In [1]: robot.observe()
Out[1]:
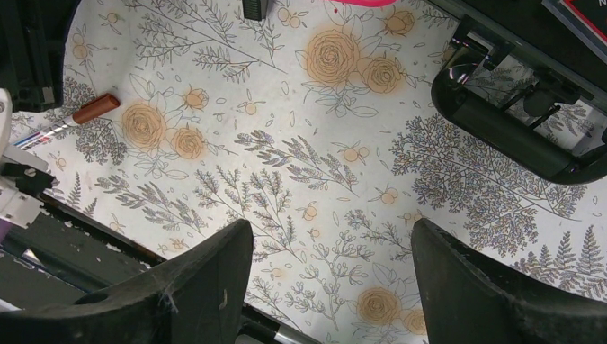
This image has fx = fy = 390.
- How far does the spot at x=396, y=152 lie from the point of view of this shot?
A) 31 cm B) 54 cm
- A)
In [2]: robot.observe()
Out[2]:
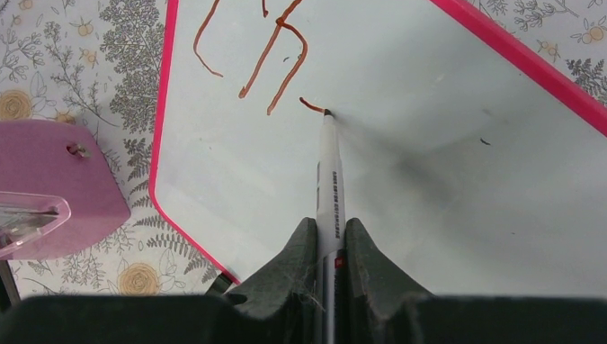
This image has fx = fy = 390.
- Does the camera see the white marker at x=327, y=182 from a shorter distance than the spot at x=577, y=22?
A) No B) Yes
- B)
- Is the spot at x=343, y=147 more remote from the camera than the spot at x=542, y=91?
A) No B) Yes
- B)
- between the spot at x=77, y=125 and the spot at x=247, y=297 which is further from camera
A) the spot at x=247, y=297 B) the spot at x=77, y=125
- B)
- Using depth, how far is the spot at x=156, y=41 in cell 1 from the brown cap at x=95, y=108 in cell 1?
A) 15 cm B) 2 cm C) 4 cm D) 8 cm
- D)
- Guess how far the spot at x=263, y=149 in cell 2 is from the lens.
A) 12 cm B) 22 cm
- B)
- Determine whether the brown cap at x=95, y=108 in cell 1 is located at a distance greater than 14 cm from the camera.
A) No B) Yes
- B)
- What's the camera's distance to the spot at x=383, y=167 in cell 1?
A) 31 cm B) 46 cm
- A)
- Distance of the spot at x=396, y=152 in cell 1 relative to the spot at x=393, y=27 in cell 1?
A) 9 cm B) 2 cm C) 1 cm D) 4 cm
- A)
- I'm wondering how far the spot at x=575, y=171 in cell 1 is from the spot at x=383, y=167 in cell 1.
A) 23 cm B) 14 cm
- B)
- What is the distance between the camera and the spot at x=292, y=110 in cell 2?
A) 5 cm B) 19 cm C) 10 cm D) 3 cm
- B)
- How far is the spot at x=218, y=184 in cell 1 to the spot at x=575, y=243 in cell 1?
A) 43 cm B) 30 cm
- B)
